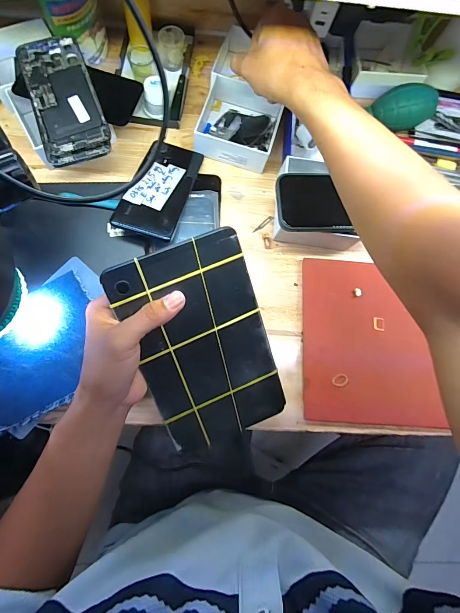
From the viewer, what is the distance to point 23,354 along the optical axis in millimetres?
350

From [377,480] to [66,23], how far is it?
0.801 meters

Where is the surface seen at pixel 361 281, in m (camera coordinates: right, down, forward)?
(0.165, -0.035, 0.428)

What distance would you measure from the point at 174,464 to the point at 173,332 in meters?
0.280

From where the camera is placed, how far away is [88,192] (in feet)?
1.284

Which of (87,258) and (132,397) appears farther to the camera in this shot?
(87,258)

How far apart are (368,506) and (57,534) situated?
464 millimetres

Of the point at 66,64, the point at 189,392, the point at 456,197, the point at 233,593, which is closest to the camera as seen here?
the point at 456,197

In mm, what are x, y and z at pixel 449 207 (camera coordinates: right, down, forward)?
(155, -72, 238)

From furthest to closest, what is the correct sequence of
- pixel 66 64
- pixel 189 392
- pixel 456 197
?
pixel 66 64 → pixel 189 392 → pixel 456 197

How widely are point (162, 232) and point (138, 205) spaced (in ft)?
0.157

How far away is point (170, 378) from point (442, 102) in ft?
1.912

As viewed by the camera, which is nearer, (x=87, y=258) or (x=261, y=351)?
(x=261, y=351)

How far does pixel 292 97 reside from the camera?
0.947ft

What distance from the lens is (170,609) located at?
0.808 ft

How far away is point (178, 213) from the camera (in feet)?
1.267

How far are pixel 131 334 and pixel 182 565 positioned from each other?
0.193 meters

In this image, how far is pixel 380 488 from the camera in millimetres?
567

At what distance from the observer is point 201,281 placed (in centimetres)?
29.2

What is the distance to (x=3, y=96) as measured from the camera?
1.255ft

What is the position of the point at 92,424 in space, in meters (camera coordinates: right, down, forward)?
(-0.113, 0.094, 0.273)

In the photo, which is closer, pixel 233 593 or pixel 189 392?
pixel 233 593

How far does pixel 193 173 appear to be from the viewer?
16.53 inches
